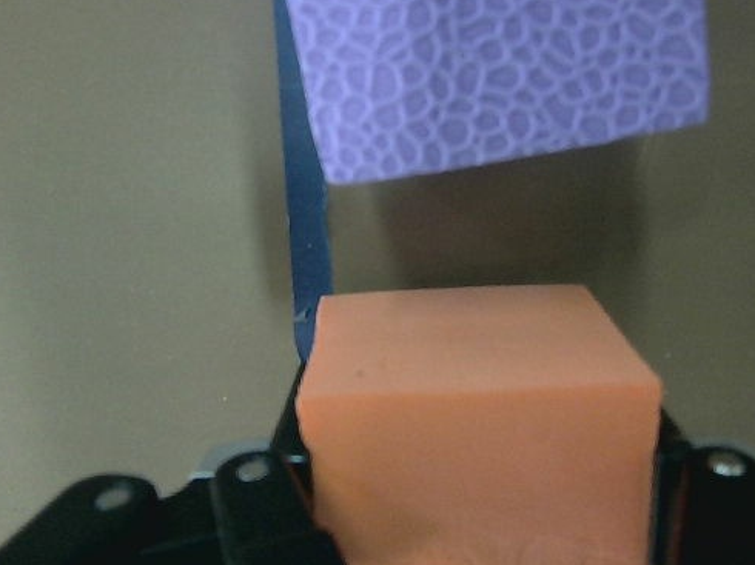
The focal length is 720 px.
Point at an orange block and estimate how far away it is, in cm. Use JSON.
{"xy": [479, 424], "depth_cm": 12.1}
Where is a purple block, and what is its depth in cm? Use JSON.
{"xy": [496, 8], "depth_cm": 10.1}
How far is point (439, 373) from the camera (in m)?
0.13
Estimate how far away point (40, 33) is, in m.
0.16
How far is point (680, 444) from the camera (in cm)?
11.7
